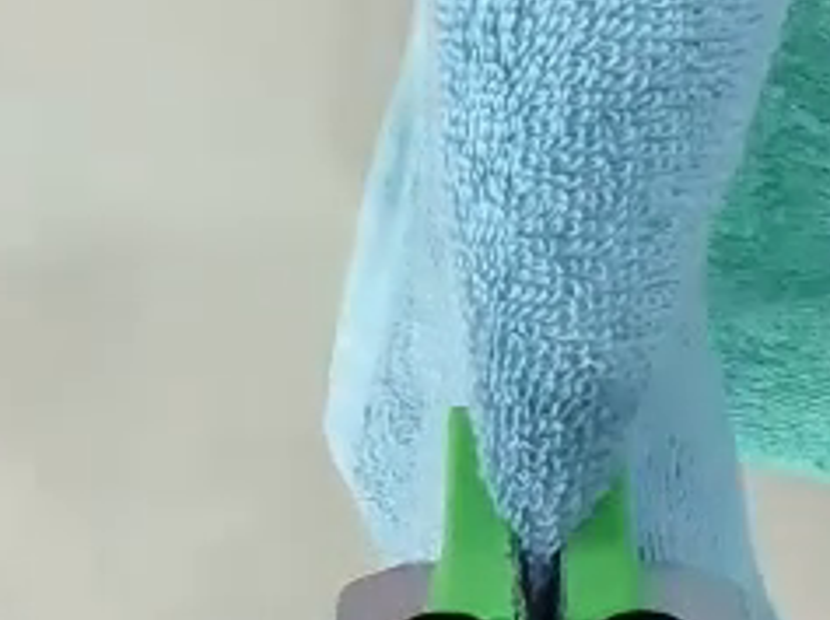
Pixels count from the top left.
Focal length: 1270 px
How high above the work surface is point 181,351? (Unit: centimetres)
0.0 cm
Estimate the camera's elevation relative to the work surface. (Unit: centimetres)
30.6 cm
